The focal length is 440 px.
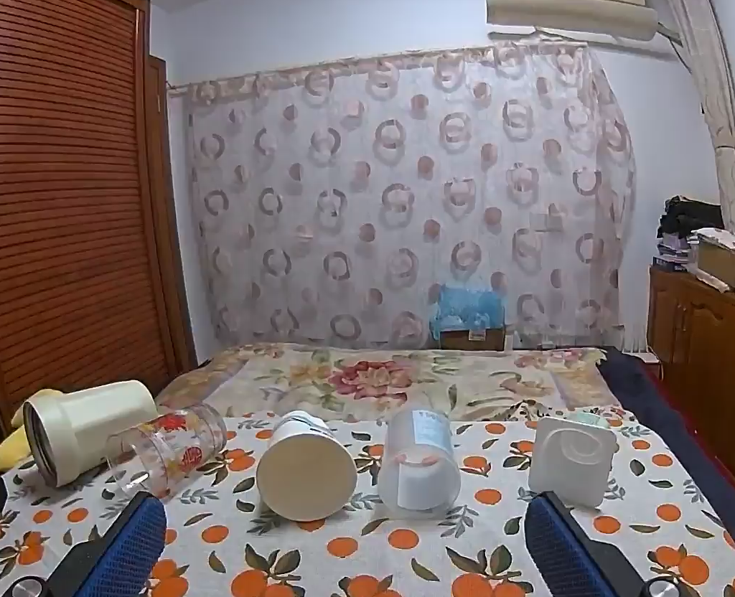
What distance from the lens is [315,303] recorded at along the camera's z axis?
232.1 cm

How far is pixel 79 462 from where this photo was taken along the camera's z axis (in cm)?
33.0

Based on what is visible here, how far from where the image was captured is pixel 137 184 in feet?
4.217

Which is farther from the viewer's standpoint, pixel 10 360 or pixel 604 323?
pixel 604 323

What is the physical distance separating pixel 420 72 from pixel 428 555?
87.79 inches

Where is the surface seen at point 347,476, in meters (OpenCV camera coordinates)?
(-0.014, 0.125, 0.294)

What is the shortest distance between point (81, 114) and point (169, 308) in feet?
2.435

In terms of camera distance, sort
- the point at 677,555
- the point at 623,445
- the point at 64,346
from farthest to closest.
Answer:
the point at 64,346
the point at 623,445
the point at 677,555

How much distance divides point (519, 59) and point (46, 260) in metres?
2.165

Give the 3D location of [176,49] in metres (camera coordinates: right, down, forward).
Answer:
(-1.112, -1.581, 2.224)

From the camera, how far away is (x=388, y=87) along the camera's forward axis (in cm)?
207.2

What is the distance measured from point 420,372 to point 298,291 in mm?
1131

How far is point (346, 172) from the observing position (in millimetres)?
2184

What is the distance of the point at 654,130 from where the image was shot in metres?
1.836

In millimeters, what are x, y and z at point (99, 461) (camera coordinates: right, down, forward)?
(-269, 154, 361)

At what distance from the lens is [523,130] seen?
1.984m

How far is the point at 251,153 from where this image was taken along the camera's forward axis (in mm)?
2237

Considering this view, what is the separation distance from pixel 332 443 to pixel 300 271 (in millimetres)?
2056

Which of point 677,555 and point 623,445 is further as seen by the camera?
point 623,445

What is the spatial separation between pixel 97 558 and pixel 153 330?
1.431 m

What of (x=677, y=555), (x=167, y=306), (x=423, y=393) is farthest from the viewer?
(x=167, y=306)

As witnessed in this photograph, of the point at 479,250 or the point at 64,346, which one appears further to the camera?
the point at 479,250

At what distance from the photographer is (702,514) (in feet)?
0.761
